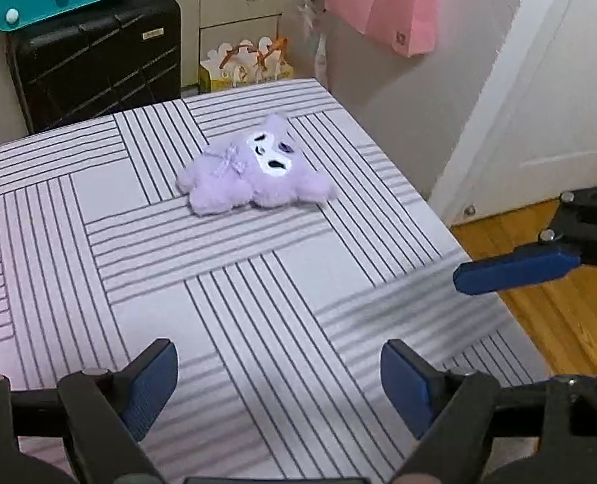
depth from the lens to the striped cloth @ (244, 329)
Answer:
In camera coordinates, the striped cloth @ (244, 329) has a depth of 31.8 cm.
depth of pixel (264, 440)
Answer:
In camera coordinates, pixel (264, 440) has a depth of 27.3 cm.
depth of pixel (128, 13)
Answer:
In camera coordinates, pixel (128, 13) has a depth of 80.6 cm.
